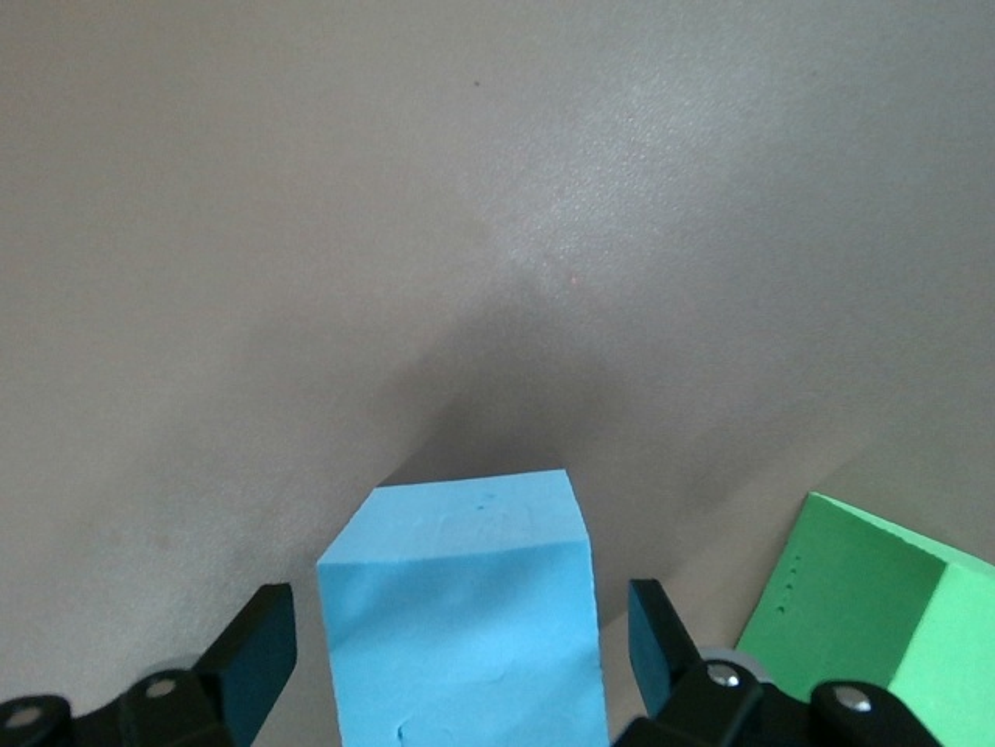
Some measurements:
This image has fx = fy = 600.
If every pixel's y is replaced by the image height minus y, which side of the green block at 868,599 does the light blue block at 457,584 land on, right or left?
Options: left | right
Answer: left
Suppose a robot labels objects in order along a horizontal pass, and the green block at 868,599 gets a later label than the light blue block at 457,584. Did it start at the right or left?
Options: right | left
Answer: left
